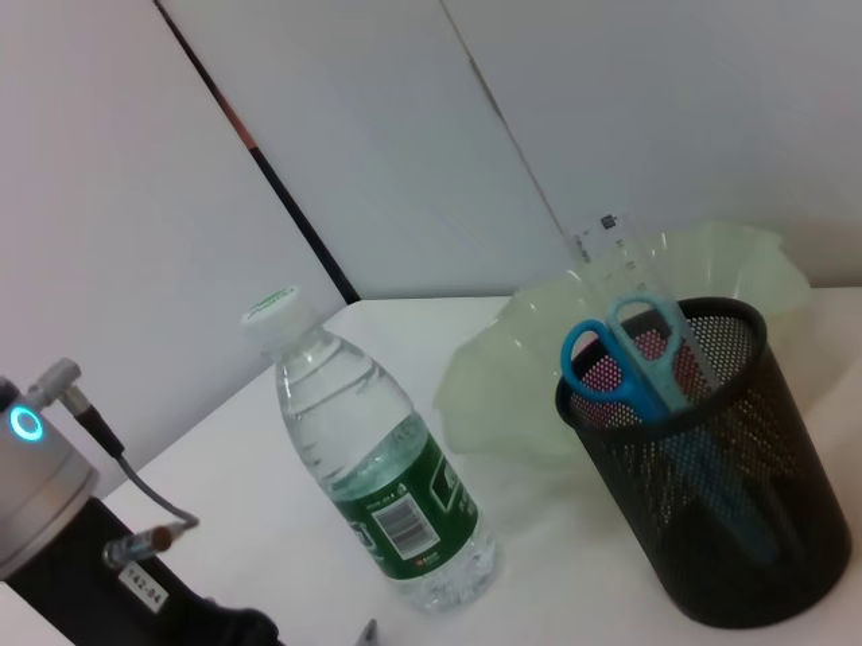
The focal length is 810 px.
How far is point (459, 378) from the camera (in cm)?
51.5
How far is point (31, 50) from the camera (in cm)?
78.9
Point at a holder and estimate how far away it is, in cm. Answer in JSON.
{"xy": [727, 512], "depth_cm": 29.7}
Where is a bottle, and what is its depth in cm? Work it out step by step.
Pixel: (379, 471)
Edge pixels: (267, 298), (469, 600)
Size in pixels = sqrt((469 - 267)^2 + (600 - 298)^2) = 363 px
Physical size ≈ 18.1 cm
Depth = focal length * physical size / size in pixels = 810 * 18.1 / 363 = 40.4 cm
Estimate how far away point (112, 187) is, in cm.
83.5
